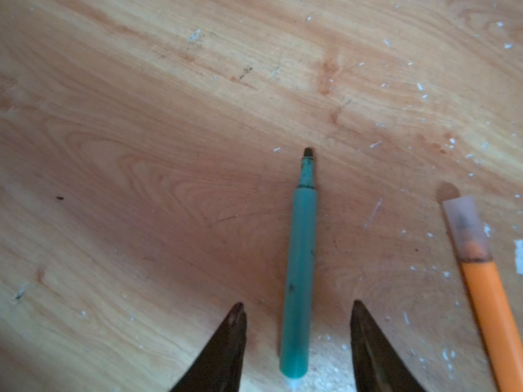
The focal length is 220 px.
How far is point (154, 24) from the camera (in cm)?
16.7
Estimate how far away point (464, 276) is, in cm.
13.4
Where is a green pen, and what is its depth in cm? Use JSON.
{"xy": [301, 254], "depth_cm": 12.5}
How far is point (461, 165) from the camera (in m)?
0.147
